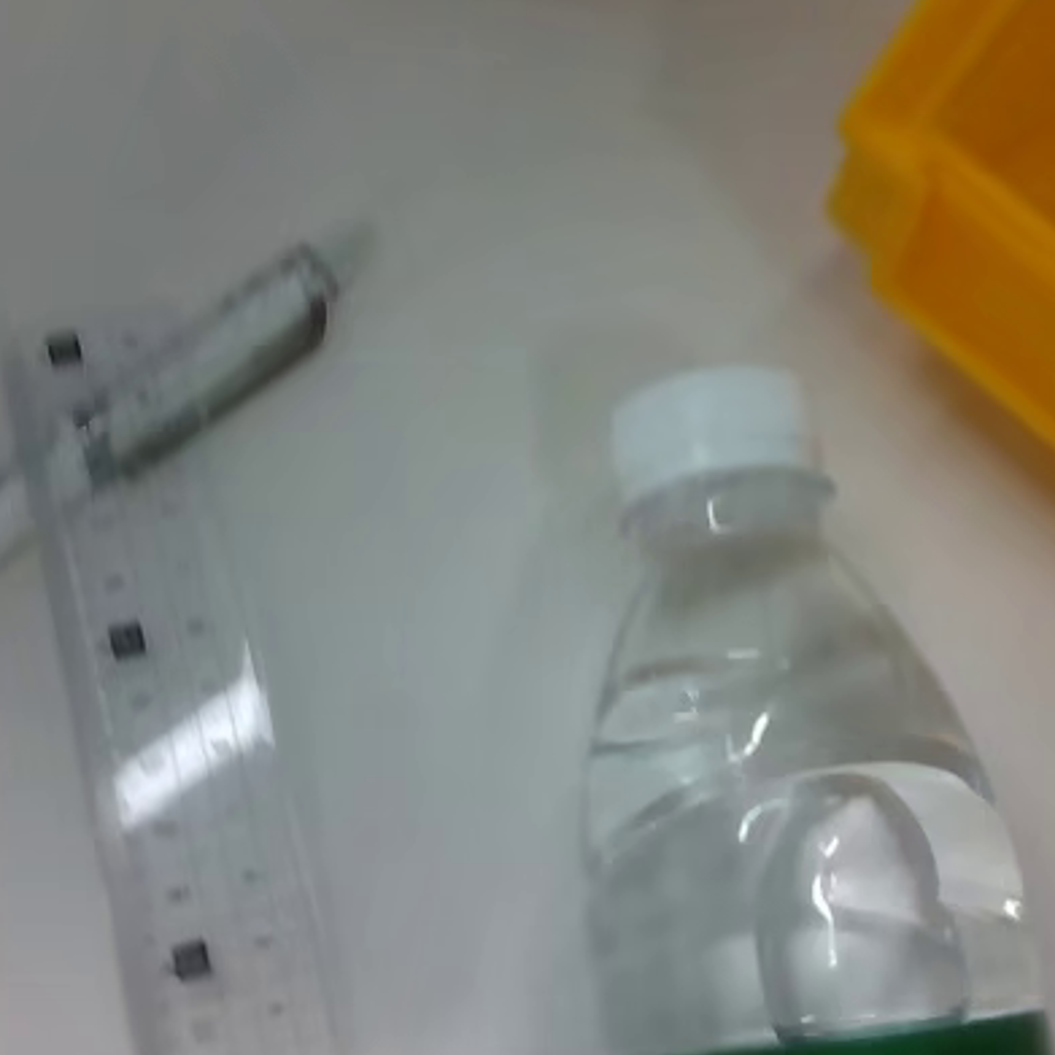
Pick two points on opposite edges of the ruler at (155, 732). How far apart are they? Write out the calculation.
Real size ~ 2.9 cm
Edge pixels: (79, 748), (267, 711)
Size in pixels = sqrt((267 - 79)**2 + (748 - 711)**2) = 192 px
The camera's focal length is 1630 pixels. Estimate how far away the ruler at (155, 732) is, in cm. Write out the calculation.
Depth = focal length * real size / size in pixels = 1630 * 2.9 / 192 = 24.6 cm
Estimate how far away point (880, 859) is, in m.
0.197
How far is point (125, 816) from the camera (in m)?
0.254
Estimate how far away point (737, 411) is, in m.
0.225
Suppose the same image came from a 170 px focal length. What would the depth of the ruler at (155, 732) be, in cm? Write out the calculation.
Depth = focal length * real size / size in pixels = 170 * 2.9 / 192 = 2.6 cm
